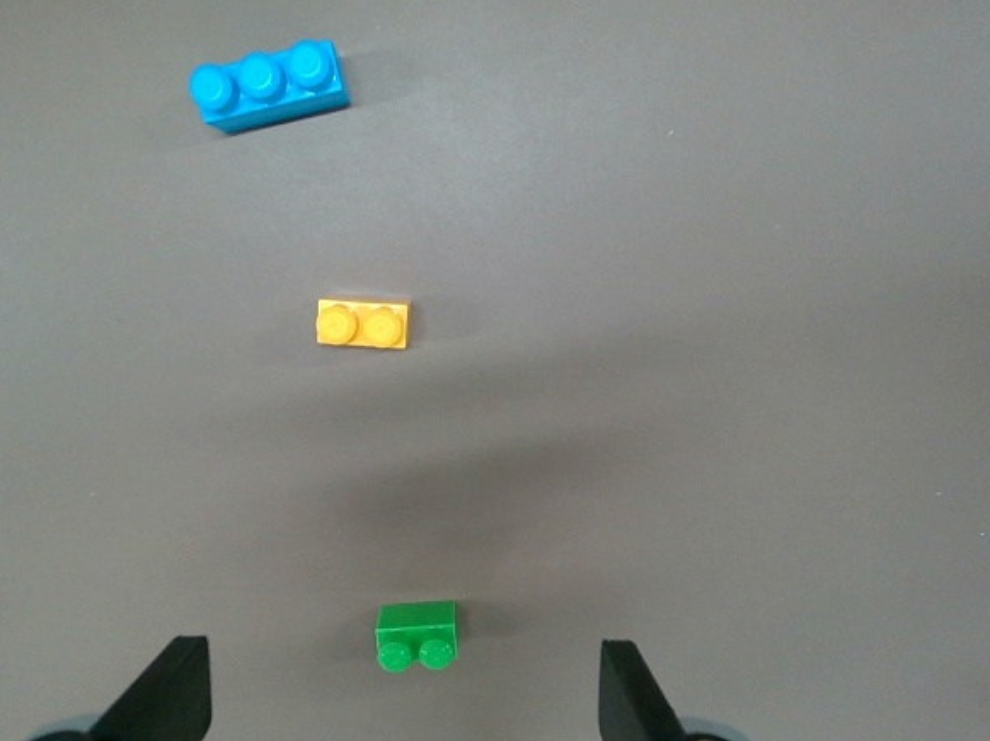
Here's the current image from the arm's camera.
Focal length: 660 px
Horizontal centring requires the blue three-stud brick at [268, 89] to move toward the right.
The way the green brick at [413, 631] must go, vertically in the frame, to land at the blue three-stud brick at [268, 89] is up.
the on-screen vertical direction for getting the yellow block at [374, 324] to the green brick at [413, 631] is down
Relative to the yellow block at [374, 324], the gripper is on the right.
